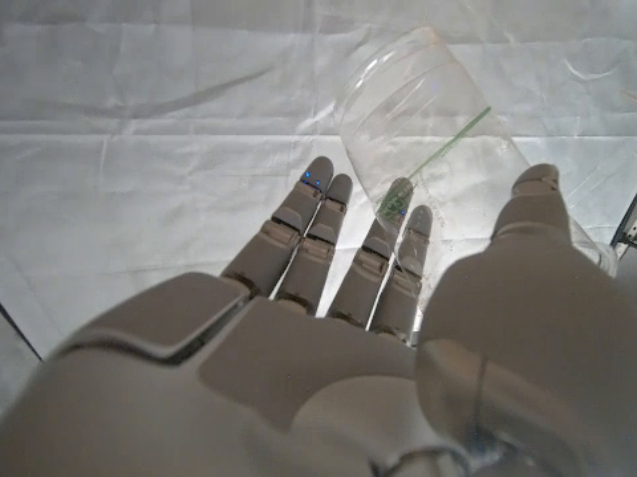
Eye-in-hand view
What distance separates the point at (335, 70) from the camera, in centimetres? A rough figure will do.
It's 52cm away.
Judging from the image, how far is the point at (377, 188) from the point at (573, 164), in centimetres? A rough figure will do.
The distance is about 83cm.
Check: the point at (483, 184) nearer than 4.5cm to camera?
No.
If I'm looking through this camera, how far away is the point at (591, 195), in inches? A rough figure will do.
The depth is 28in.
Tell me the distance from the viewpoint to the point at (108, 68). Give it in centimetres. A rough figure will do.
About 50cm.
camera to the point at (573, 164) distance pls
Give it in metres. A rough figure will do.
It's 0.66m away.
